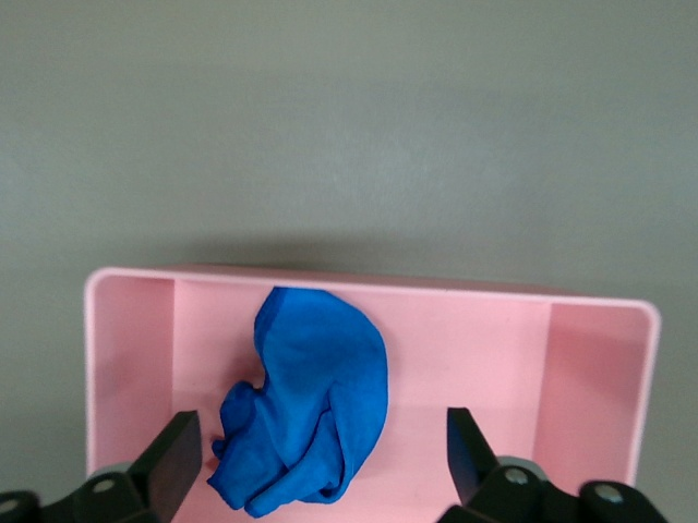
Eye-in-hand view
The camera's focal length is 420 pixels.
The range from the camera to the surface at (603, 372) is 0.28 m.
The distance from the camera to the surface at (408, 266) is 0.33 m.
From the viewpoint of this photo, the surface at (492, 253) is 0.33 m away.
